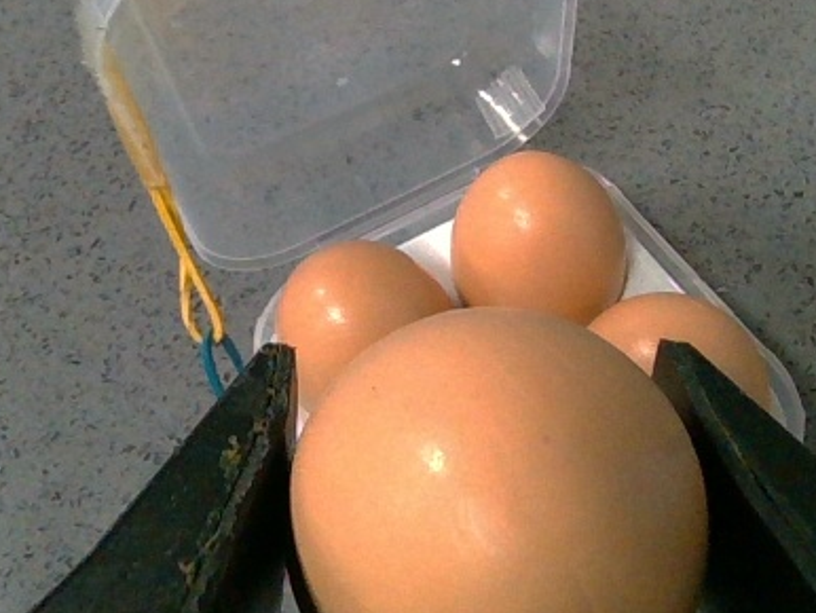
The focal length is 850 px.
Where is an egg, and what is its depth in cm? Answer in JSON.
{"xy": [502, 495], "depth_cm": 6.8}
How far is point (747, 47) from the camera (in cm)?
30.0
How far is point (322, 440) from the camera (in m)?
0.079
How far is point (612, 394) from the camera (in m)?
0.076
